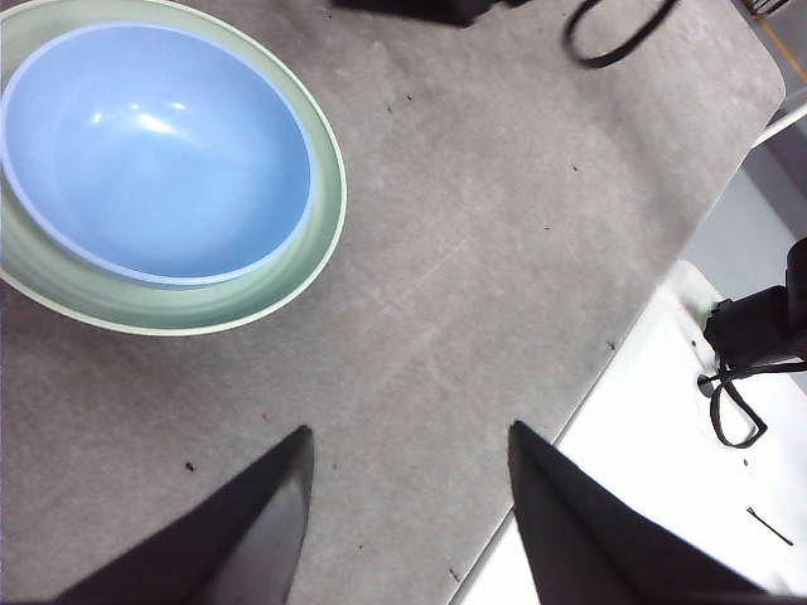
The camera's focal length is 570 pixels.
Find: distance between gripper tips and the blue bowl at column 153, row 144. In cm, please. Just the number. 26.1
Looking at this frame, how far are the fingertips from the green plate at column 322, row 227, in cm? Just the number. 21.2
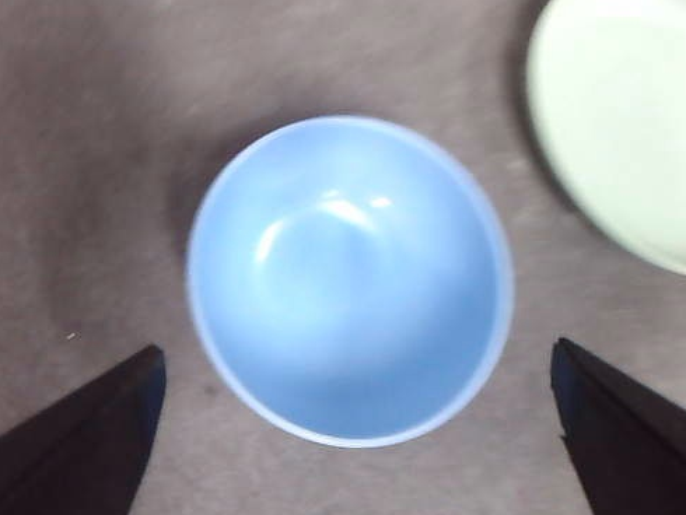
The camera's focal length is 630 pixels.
Find: distance between gripper tips and the plate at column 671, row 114. In cm, please. Just the number. 34.8
Looking at this frame, how far are the fingertips from the bowl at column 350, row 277, in cm? Just the number. 18.5
